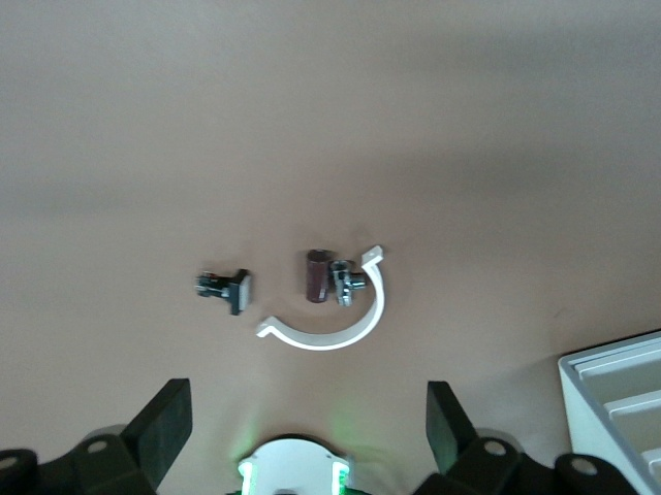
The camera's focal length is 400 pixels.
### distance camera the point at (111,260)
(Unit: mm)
approximately 492 mm

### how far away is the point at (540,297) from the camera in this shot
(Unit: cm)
approximately 52.3 cm

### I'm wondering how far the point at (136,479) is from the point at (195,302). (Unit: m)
approximately 0.459 m

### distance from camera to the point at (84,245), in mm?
approximately 481 mm

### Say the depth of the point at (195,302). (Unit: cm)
approximately 52.4 cm

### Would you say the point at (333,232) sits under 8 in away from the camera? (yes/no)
no

